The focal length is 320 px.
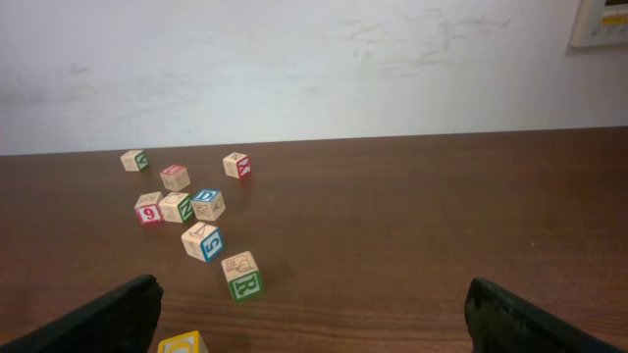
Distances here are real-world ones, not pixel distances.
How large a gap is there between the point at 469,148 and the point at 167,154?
573 millimetres

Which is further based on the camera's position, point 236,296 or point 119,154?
point 119,154

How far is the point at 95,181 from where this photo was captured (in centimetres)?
57.2

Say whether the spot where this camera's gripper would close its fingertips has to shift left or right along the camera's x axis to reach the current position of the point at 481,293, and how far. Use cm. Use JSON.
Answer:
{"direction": "right", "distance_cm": 4.7}

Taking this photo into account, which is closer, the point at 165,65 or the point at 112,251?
the point at 112,251

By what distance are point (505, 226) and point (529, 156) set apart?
19.6 cm

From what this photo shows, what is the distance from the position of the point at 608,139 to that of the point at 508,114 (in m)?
0.15

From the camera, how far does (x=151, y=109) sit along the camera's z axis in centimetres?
64.4

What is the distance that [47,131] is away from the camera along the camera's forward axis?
0.70 meters

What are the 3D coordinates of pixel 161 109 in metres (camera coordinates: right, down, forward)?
(-0.303, -0.134, 0.642)

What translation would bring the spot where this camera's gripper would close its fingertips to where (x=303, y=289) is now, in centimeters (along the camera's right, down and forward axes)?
(-0.7, 7.7, 21.6)

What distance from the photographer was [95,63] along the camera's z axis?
61.1 cm

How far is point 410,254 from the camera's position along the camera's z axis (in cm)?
33.7

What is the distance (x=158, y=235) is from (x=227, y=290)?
0.492ft

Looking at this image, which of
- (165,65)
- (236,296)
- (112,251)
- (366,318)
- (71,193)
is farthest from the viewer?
(165,65)

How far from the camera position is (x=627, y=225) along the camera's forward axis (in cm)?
34.2

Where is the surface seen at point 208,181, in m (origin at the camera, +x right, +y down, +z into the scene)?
(-0.170, 0.011, 0.527)

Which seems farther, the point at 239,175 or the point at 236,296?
the point at 239,175

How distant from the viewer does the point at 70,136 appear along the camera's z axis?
2.295ft

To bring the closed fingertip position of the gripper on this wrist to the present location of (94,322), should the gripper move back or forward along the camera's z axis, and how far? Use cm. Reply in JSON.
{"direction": "back", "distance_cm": 2.7}

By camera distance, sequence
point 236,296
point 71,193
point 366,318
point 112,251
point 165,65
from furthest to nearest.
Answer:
point 165,65 → point 71,193 → point 112,251 → point 236,296 → point 366,318

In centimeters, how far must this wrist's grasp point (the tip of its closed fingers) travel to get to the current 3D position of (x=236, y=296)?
23.3

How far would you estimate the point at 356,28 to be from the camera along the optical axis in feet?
1.72

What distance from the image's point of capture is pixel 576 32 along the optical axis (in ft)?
1.57

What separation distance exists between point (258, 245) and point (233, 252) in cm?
3.0

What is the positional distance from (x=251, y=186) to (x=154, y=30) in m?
0.34

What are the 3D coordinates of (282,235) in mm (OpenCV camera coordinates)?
(-35, 73, 385)
